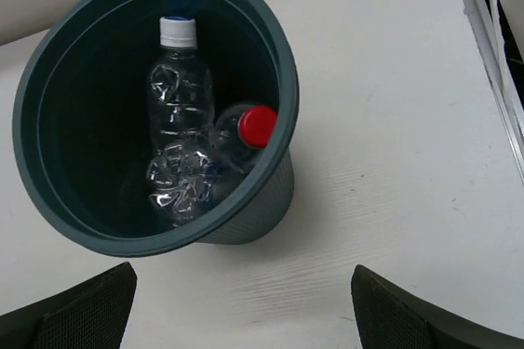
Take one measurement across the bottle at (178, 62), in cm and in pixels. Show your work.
Real span ~ 10.1 cm
Edge pixels: (175, 17), (183, 138)
Span in pixels = sqrt((183 - 175)**2 + (138 - 17)**2) = 121 px
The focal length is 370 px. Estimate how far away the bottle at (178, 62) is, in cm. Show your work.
Depth = focal length * real span / span in pixels = 370 * 10.1 / 121 = 30.9 cm
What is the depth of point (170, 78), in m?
0.325
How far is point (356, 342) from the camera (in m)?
0.439
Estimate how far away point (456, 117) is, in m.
0.449
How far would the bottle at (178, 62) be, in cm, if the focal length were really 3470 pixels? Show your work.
Depth = focal length * real span / span in pixels = 3470 * 10.1 / 121 = 289.6 cm
